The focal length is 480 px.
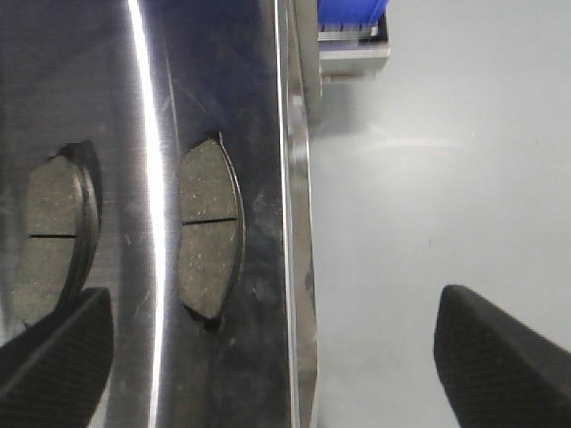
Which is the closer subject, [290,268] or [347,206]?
[290,268]

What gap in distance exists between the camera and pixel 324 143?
1.013 m

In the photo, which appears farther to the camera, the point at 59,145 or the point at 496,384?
the point at 59,145

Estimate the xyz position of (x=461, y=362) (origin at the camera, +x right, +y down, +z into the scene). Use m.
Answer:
(0.038, 0.032, 0.107)

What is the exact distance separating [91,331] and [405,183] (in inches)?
37.08

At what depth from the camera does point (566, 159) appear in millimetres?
991

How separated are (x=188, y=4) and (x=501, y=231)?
0.842 meters

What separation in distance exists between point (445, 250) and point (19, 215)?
83.3 centimetres

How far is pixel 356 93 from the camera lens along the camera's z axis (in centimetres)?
103.3

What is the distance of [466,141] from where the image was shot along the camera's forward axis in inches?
39.40

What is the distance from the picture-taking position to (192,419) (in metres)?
0.266

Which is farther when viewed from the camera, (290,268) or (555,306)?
(555,306)

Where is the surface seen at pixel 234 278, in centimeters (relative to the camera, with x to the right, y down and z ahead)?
(-2.9, 3.7, 27.7)

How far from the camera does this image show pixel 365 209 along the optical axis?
3.263 ft

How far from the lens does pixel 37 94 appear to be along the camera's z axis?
318 mm

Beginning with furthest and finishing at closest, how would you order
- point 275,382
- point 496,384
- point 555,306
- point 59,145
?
1. point 555,306
2. point 59,145
3. point 275,382
4. point 496,384

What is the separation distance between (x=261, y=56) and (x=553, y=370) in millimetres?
268

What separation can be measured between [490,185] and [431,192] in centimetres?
11.7

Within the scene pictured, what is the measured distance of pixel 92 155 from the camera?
0.306 m

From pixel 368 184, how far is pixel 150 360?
782 millimetres

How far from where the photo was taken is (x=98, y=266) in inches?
11.46

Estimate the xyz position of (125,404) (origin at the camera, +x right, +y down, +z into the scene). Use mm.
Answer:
(-87, 104, 269)

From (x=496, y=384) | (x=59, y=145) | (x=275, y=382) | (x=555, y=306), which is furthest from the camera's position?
(x=555, y=306)
